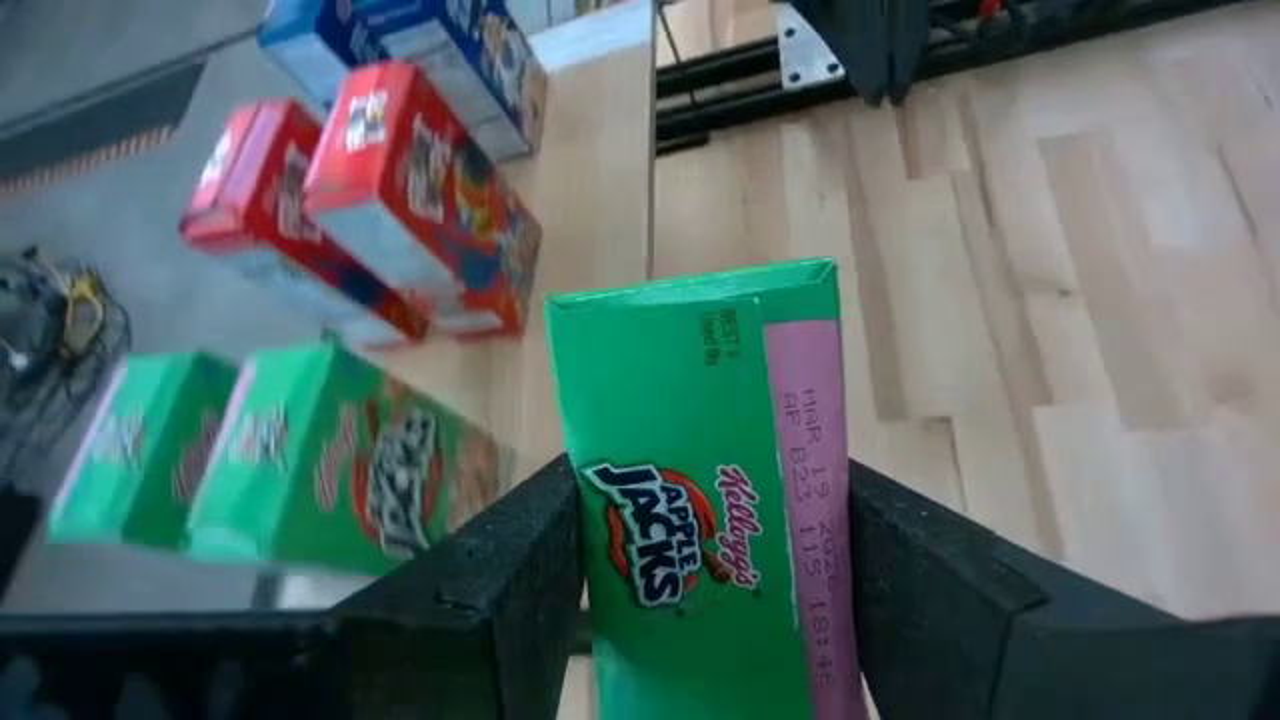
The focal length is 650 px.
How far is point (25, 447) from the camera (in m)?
2.163
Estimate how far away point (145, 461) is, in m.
0.225
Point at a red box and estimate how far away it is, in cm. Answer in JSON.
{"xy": [411, 199], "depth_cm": 26.5}
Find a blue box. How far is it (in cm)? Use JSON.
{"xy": [461, 39], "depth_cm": 33.8}
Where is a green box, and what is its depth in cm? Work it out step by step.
Pixel: (127, 497)
Edge pixels: (112, 540), (172, 355)
Size in the image = sqrt((172 - 112)^2 + (540 - 355)^2) = 194 px
Real size ≈ 6.8 cm
Distance from the camera = focal length * real size / size in the image = 650 * 6.8 / 194 = 22.8 cm
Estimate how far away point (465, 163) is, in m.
0.306
